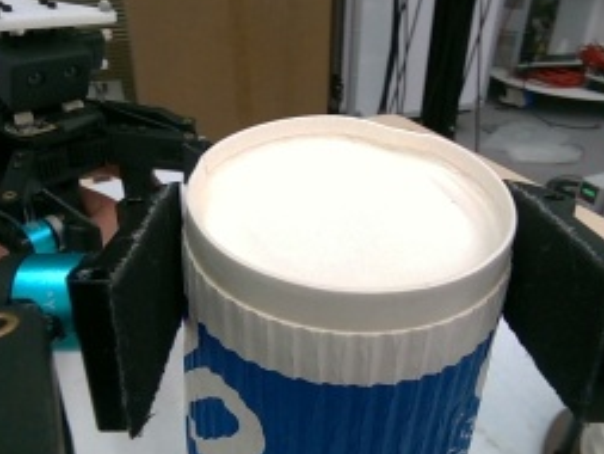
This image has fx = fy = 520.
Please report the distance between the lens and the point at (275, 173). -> 0.10 m
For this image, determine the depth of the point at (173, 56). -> 1.87 m
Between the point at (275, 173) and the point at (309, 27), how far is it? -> 2.01 m
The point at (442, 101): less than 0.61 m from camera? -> No
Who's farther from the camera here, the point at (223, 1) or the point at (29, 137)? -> The point at (223, 1)
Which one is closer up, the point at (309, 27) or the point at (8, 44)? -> The point at (8, 44)
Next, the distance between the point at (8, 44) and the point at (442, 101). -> 1.38 m
